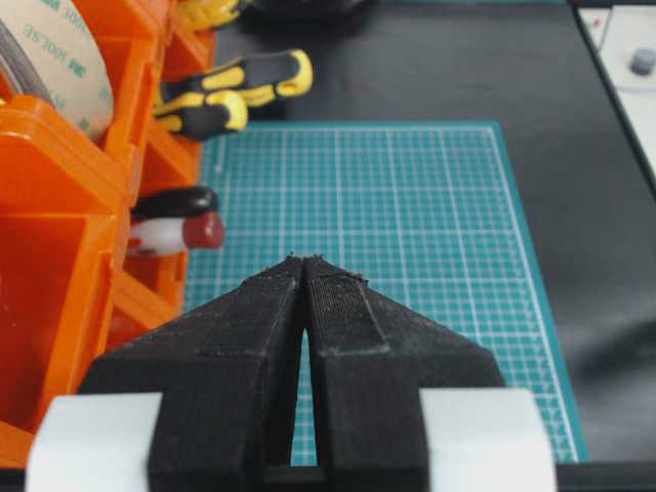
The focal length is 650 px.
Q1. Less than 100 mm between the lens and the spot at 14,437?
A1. no

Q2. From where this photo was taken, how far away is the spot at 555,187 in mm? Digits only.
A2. 570

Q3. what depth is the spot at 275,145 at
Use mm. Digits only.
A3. 596

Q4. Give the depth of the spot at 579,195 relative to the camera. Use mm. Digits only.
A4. 565

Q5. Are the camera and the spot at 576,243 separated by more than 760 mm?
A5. no

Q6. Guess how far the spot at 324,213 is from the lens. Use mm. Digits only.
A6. 547

